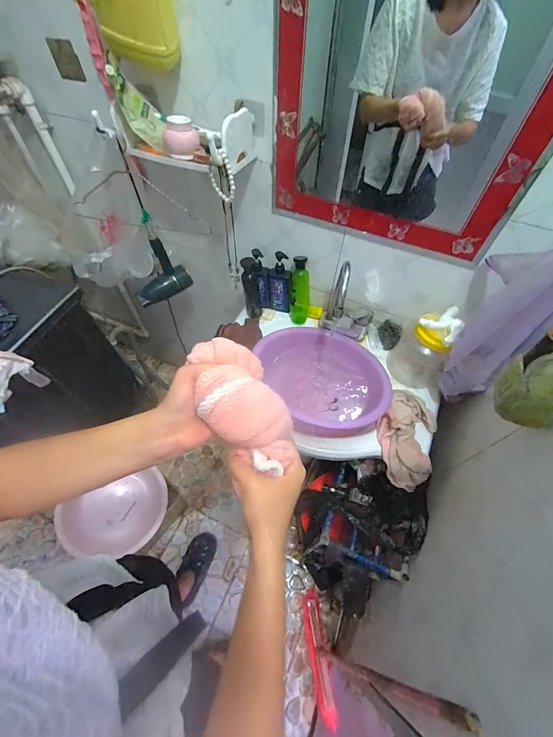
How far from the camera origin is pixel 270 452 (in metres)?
0.30

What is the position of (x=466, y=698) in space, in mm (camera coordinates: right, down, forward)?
(270, 470, 423)

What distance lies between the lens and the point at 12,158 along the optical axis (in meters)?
0.86

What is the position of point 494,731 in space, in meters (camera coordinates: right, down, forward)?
(0.269, 0.449, 0.368)

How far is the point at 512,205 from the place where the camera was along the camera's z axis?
0.55 m

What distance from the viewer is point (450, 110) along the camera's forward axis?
3.655 feet

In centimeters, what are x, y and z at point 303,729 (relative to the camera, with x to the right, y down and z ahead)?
(9.0, 118.9, 97.9)

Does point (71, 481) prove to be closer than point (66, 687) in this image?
No

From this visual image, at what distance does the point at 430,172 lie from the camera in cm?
127.7

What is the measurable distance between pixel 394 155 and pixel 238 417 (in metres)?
1.42

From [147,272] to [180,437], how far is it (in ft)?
2.47

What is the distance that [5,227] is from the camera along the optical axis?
3.010 ft

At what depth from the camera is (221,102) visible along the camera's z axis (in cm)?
68.3

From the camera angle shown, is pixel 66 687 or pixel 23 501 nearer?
pixel 66 687

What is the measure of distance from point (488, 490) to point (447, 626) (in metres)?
0.26

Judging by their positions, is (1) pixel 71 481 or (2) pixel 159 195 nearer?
(1) pixel 71 481

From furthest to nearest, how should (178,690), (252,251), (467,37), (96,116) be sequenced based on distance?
1. (467,37)
2. (252,251)
3. (96,116)
4. (178,690)

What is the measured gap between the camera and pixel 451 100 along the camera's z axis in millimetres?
1090

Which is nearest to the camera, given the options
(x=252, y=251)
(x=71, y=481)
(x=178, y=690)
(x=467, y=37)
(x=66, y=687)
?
(x=66, y=687)

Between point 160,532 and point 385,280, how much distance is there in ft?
4.37

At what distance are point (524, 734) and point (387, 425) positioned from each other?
0.47 meters

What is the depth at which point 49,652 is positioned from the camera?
228mm

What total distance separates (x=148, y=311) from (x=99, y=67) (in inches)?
25.97
